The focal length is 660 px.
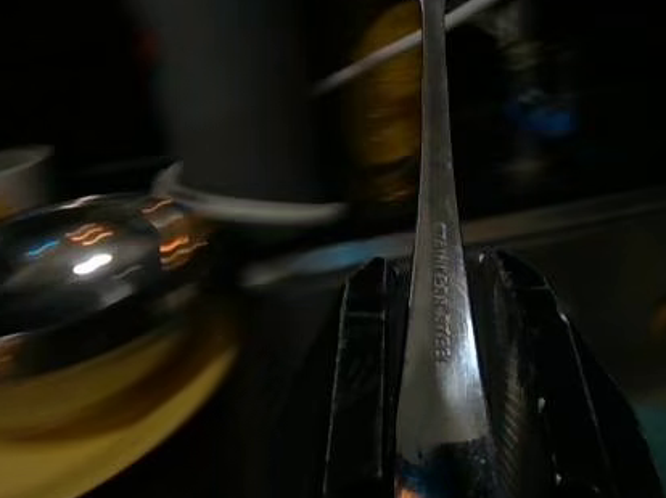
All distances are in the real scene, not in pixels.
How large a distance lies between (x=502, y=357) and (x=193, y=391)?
0.271m

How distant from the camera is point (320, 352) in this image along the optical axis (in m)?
0.083

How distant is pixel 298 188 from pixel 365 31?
0.136m

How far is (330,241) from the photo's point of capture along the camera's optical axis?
20.52 inches

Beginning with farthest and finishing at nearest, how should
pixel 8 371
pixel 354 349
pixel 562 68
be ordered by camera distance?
pixel 562 68
pixel 8 371
pixel 354 349

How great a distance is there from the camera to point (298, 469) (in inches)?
2.63

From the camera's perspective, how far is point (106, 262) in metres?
0.375

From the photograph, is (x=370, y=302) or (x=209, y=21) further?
(x=209, y=21)

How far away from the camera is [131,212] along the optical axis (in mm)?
397

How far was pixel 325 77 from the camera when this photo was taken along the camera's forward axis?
521 millimetres

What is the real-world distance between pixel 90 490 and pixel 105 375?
0.052 meters

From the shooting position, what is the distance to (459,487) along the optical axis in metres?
0.073

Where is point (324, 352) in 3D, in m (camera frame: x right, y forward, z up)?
(-0.001, 0.083, -0.013)

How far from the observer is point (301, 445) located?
0.069 m

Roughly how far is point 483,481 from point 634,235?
509 mm

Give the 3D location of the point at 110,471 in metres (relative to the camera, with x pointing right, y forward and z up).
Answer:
(-0.094, 0.295, -0.095)

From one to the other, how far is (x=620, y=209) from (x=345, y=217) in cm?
23.0

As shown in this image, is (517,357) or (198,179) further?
(198,179)

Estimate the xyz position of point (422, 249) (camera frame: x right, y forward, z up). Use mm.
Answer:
(13, 98, 0)

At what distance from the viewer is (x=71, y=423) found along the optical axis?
0.323m

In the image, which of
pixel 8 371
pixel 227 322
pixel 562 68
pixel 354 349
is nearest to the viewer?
pixel 354 349

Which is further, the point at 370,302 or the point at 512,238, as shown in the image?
the point at 512,238

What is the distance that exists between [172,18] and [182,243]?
6.72 inches
